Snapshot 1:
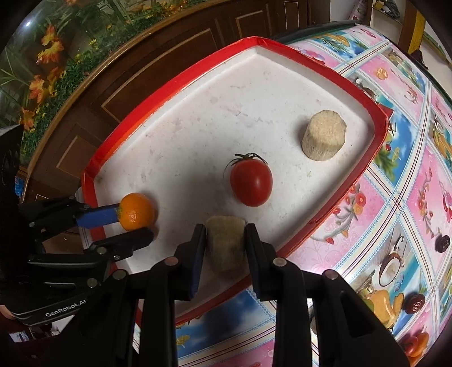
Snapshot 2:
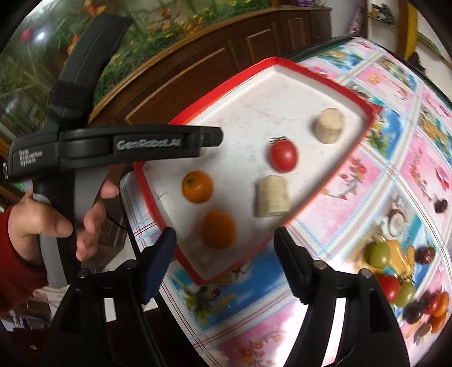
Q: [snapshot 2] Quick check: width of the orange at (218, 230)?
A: Close to 3.2 centimeters.
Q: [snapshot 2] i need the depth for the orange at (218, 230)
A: About 14.7 centimeters from the camera.
